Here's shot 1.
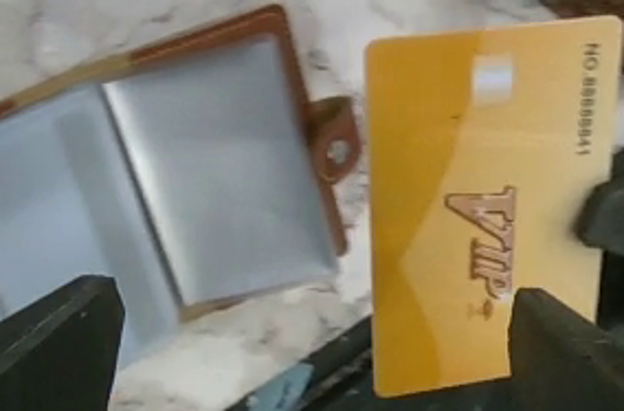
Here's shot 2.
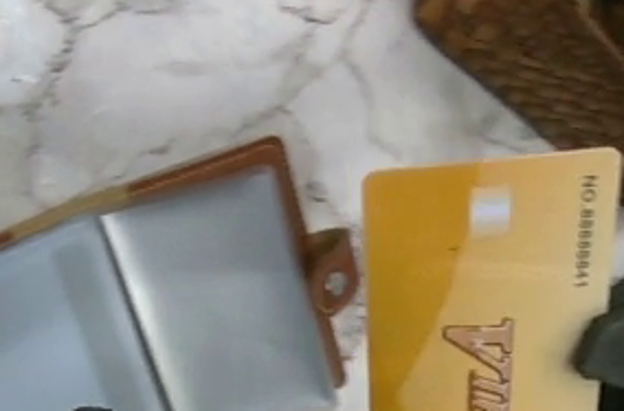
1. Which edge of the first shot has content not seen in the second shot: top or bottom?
Bottom
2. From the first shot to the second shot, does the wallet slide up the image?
No
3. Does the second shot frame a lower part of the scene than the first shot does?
No
